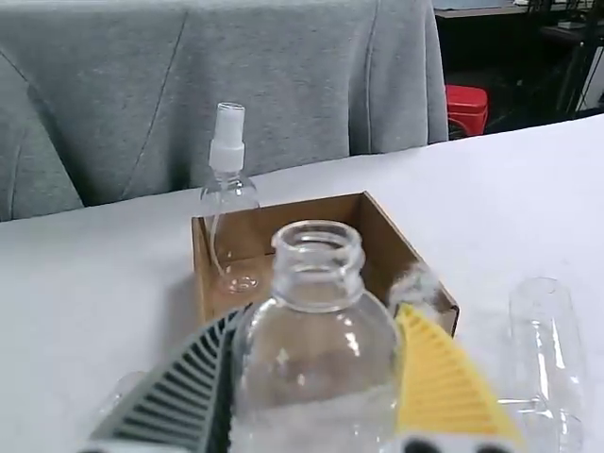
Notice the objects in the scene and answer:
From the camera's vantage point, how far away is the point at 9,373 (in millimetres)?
304

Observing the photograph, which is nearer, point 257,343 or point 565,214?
point 257,343

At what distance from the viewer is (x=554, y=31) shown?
1674 millimetres

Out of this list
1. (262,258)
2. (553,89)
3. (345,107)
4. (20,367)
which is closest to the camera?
(20,367)

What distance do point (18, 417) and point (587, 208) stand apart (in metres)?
0.526

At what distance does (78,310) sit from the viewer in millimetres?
354

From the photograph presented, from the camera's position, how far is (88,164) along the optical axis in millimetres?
465

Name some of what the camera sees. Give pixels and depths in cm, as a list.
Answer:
- uncapped bottle (315,321): 9.7 cm

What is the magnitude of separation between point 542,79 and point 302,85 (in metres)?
1.718

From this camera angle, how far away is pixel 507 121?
1.809 meters

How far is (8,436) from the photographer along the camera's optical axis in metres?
0.263

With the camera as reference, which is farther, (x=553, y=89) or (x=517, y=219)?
(x=553, y=89)

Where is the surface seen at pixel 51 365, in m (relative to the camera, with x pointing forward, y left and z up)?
(0.308, 0.182, -0.099)

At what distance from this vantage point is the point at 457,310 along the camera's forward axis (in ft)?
0.870

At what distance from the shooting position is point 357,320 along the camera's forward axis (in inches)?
3.92

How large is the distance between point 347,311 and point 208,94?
1.300 feet

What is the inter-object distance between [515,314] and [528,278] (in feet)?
0.162

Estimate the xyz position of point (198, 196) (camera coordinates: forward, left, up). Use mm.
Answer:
(499, 123, 37)
